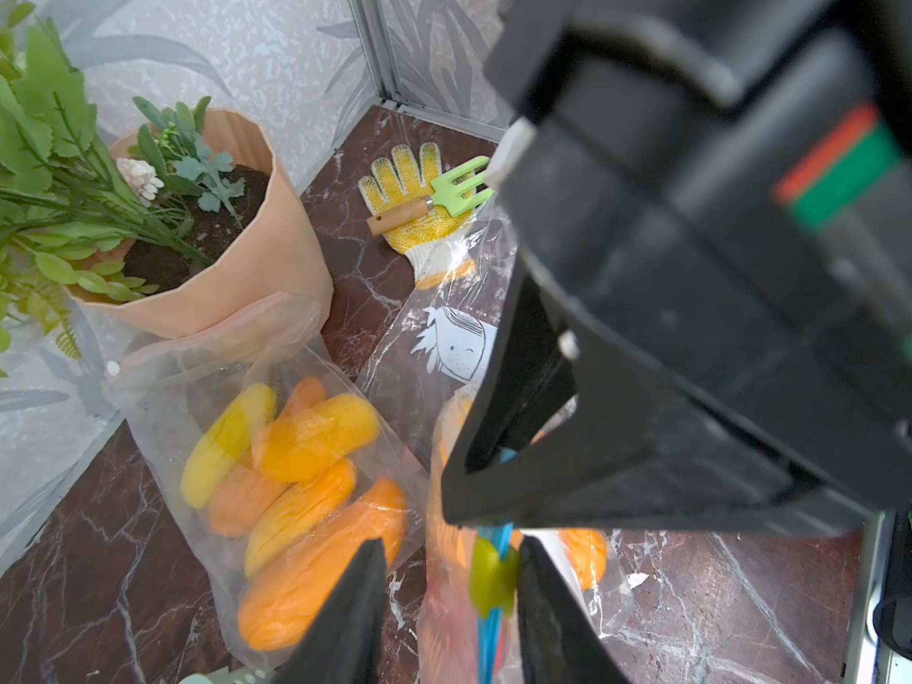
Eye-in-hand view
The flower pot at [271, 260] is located 0.303 m from the end effector's fingertips.
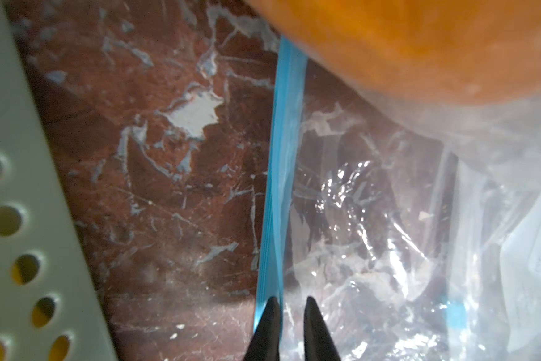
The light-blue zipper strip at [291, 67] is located 0.096 m from the end effector's fingertips.
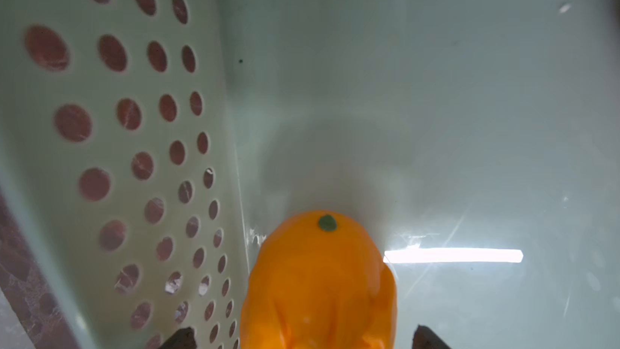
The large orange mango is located 0.021 m from the end effector's fingertips.
